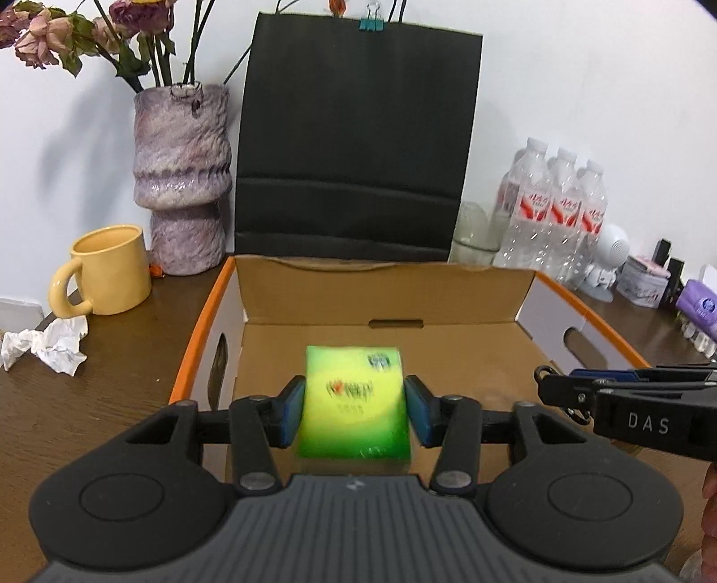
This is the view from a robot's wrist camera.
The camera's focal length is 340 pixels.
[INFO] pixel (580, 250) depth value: 463 mm
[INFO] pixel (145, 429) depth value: 74 mm
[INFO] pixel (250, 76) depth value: 283 mm
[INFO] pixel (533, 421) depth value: 81 mm
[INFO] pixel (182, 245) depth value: 372 mm
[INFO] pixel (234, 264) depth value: 274 mm
